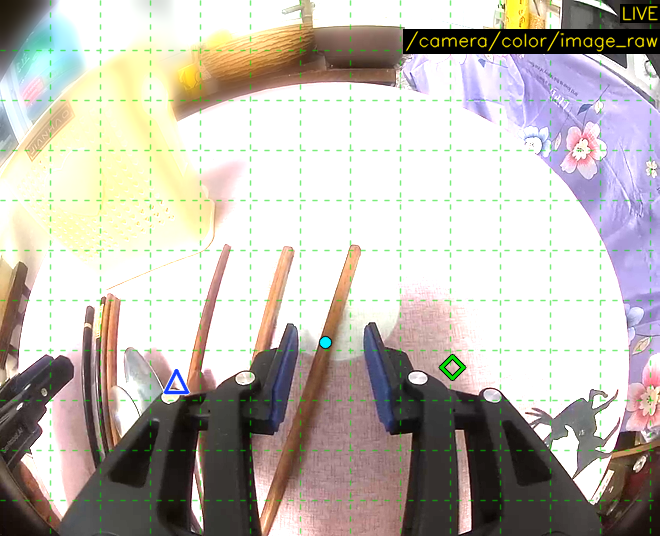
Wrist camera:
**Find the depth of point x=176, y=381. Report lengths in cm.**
12.2

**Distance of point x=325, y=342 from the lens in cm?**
13.1

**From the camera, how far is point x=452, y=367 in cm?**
11.5

